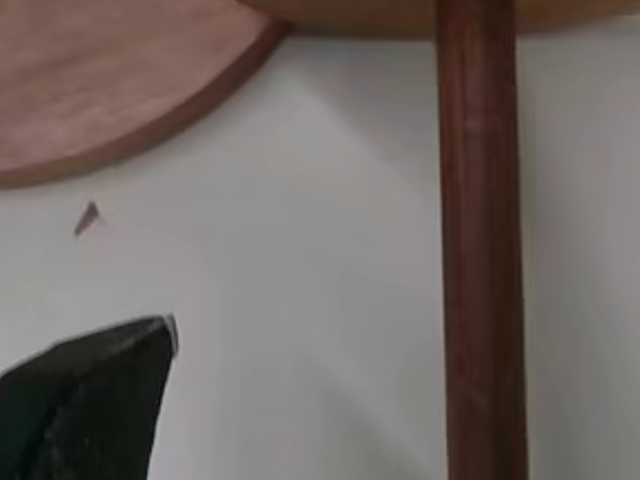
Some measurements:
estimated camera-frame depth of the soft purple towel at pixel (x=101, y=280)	not found
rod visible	yes
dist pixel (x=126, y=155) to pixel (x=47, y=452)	11.3 cm
